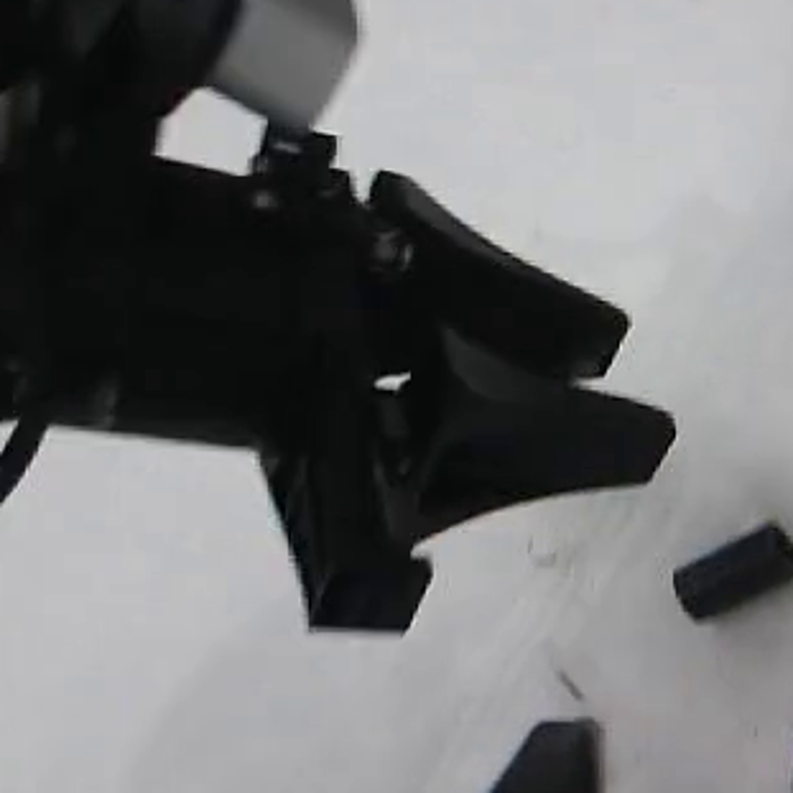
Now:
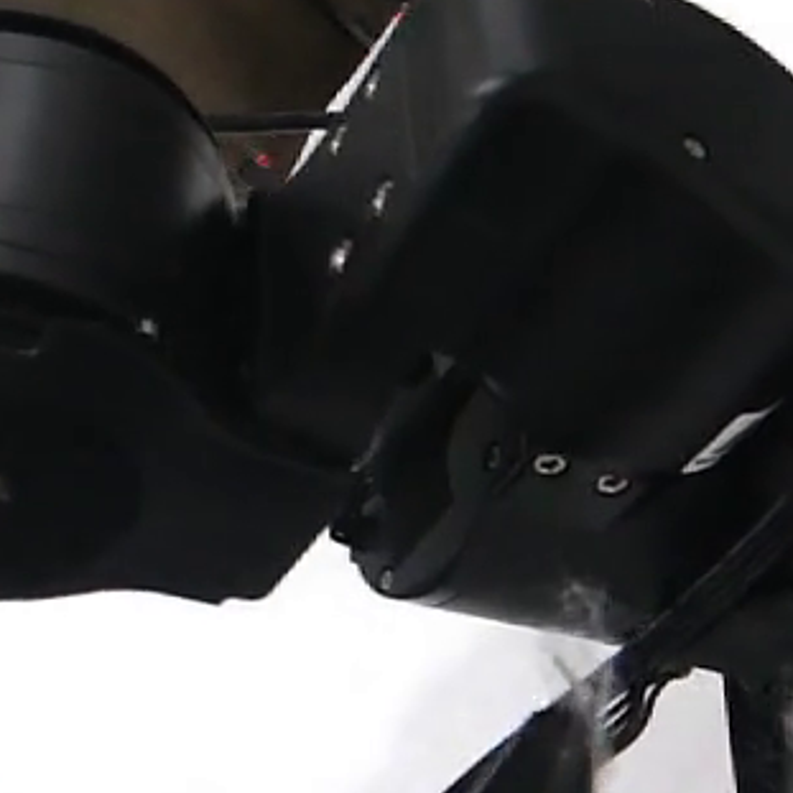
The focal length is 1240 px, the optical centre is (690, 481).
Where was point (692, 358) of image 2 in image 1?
moved
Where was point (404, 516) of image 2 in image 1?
moved
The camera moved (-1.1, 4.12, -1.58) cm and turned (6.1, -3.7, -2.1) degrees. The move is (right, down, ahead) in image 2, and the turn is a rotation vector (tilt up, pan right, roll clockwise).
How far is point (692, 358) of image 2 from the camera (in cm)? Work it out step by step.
Same point in image 1: it moved, so can't triangulate
Depth ≈ 16.4 cm
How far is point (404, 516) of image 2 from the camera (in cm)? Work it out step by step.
Same point in image 1: it moved, so can't triangulate
Depth ≈ 19.6 cm
